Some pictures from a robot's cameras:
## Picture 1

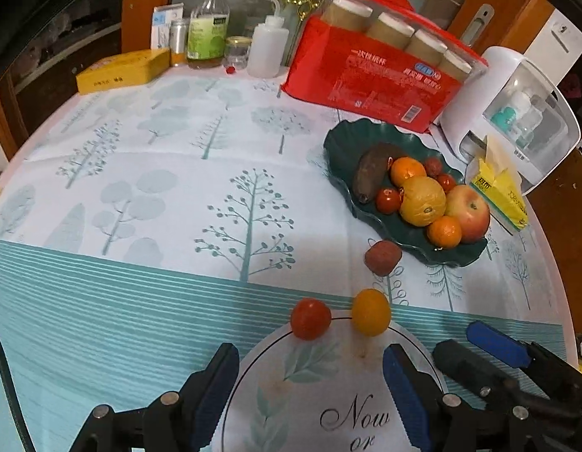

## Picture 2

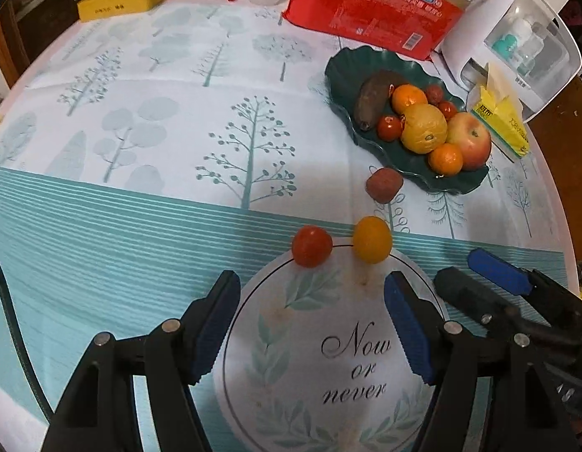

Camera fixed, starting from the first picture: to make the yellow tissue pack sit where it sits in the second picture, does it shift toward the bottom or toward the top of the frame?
Toward the top.

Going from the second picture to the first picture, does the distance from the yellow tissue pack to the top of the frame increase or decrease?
Increase.

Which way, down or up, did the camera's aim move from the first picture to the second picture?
Down.

